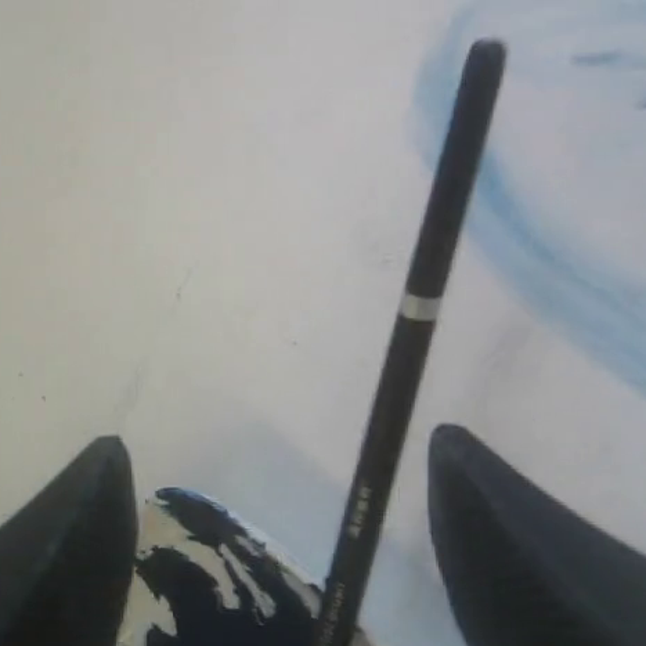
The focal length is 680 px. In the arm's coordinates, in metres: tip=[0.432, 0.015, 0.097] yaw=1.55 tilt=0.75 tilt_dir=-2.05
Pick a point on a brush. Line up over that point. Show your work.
Brush: at (419, 306)
Going straight down, the gripper lands at: (468, 408)
Gap right in the picture ≈ -0.015 m
Gap up in the picture ≈ 0.028 m
Picture right, in the arm's axes = (cos(yaw), sin(yaw)) = (cos(1.55), sin(1.55)) = (0.021, 1.000)
Picture up, in the arm's axes = (-sin(yaw), cos(yaw)) = (-1.000, 0.021)
Move = gap right * picture right + gap up * picture up = -0.015 * (0.021, 1.000) + 0.028 * (-1.000, 0.021) = (-0.028, -0.014) m
Target = tip + move = (0.432, 0.015) + (-0.028, -0.014) = (0.404, 0.001) m
Length of the move = sqrt((-0.028)^2 + (-0.014)^2) = 0.031 m
Already lined up (within 0.02 m)? 0.031 >= 0.02, so no
